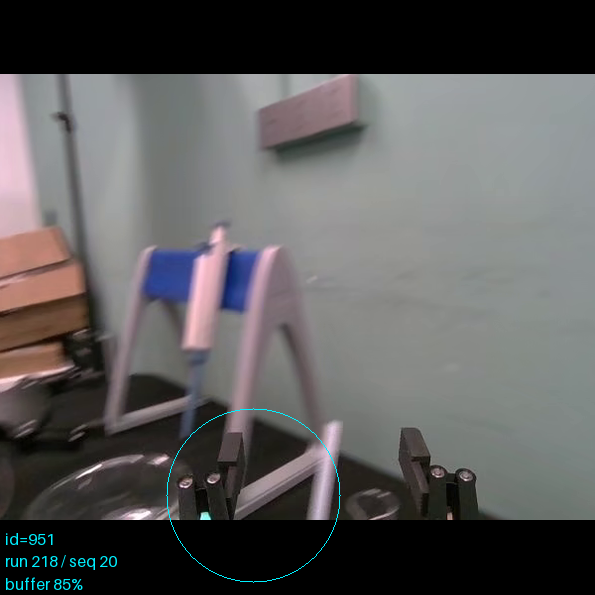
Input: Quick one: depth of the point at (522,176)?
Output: Approximately 56.5 centimetres
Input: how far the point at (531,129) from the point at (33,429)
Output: Approximately 70.0 centimetres
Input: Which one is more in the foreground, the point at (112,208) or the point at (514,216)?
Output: The point at (514,216)
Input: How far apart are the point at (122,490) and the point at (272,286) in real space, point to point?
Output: Approximately 21.8 centimetres
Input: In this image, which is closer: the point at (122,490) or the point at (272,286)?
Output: The point at (122,490)
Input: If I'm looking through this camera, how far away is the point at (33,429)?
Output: Approximately 34.4 centimetres
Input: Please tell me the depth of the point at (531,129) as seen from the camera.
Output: Approximately 55.0 centimetres
